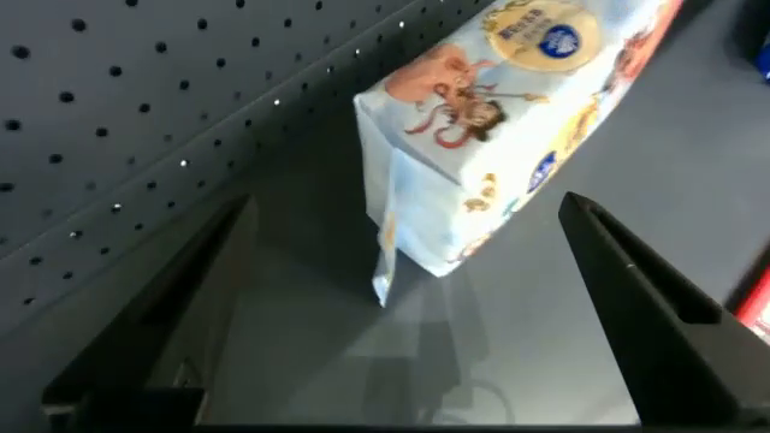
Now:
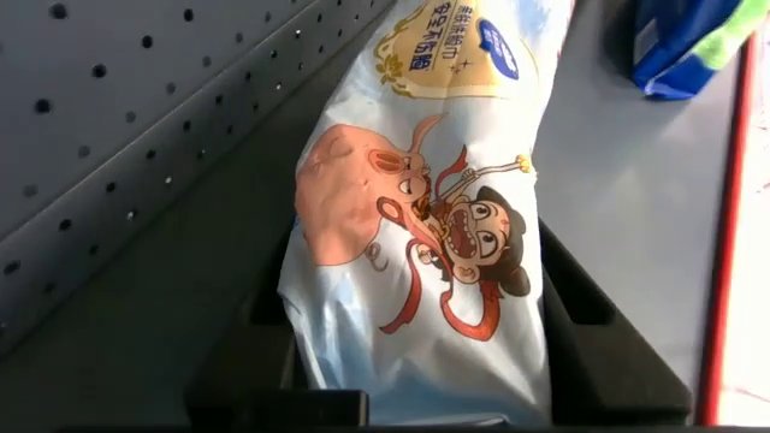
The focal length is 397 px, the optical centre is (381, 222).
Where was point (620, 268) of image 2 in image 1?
[674, 217]
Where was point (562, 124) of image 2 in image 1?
[659, 98]
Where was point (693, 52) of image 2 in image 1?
out of view
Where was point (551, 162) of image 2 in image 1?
[637, 128]
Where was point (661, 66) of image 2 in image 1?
out of view
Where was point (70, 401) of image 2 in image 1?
[260, 225]
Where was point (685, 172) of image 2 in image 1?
out of view
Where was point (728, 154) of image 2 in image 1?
out of view
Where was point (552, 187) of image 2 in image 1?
[632, 147]
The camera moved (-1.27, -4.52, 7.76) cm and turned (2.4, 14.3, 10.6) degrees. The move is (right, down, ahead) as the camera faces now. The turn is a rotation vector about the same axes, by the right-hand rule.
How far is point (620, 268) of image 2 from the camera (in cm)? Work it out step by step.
Match in image 1: (674, 217)
Lens distortion: small
Corrected for the turn = (674, 217) rotated by (-2.4, -14.3, -10.6) degrees = (539, 195)
Disparity in x = 539 - 620 = -81 px
Pixels from centre = 539 - 381 = 158 px
Depth = (focal length × move right - pixels from centre × move ahead) / disparity = (397 × (-1.27) - 158 × 7.76) / (-81) = (-504.19 - 1226.08) / (-81) = -1730.27 / (-81) = 21.4 cm
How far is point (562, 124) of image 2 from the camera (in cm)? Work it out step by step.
Match in image 1: (659, 98)
Lens distortion: small
Corrected for the turn = (659, 98) rotated by (-2.4, -14.3, -10.6) degrees = (508, 95)
Disparity in x = 508 - 562 = -54 px
Pixels from centre = 508 - 381 = 127 px
Depth = (focal length × move right - pixels from centre × move ahead) / disparity = (397 × (-1.27) - 127 × 7.76) / (-54) = (-504.19 - 985.52) / (-54) = -1489.71 / (-54) = 27.6 cm
